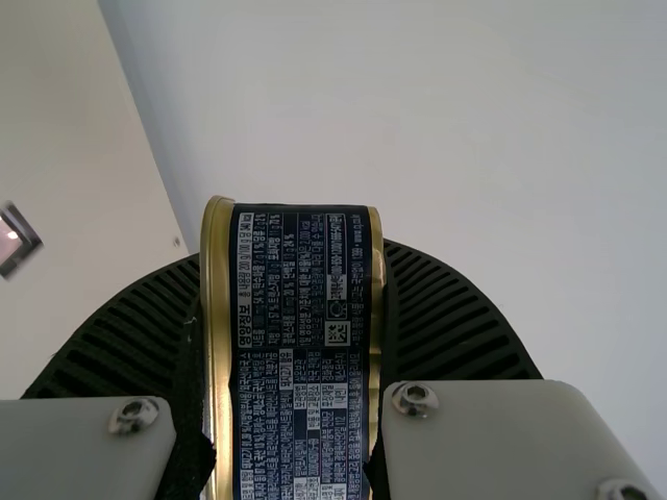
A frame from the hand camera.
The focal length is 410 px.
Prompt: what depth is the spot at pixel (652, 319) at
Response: 25.4 in

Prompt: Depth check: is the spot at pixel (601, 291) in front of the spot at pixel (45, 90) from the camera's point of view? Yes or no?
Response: no

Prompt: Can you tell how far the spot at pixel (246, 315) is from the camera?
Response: 4.1 in

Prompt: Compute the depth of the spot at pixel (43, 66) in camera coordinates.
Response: 15.6 in

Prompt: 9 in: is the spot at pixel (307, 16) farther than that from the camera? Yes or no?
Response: yes

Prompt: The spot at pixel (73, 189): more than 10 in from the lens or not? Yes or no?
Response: yes

